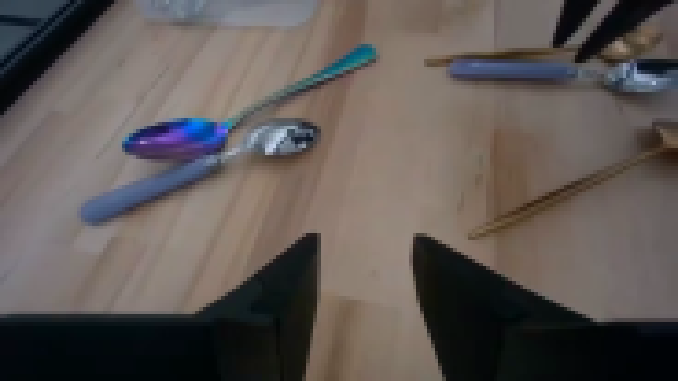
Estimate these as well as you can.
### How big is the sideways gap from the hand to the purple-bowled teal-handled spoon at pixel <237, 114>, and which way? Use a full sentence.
The lateral shift required before the jaws line up with the purple-bowled teal-handled spoon at pixel <237, 114> is 3.6in left.

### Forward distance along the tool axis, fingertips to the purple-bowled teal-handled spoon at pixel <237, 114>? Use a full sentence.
The forward offset of the purple-bowled teal-handled spoon at pixel <237, 114> from the gripper's fingertips along the gripper's axis is 6.8in.

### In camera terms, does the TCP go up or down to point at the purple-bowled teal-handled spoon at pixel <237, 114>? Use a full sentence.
Pointing the TCP at the purple-bowled teal-handled spoon at pixel <237, 114> means moving it in the image up.

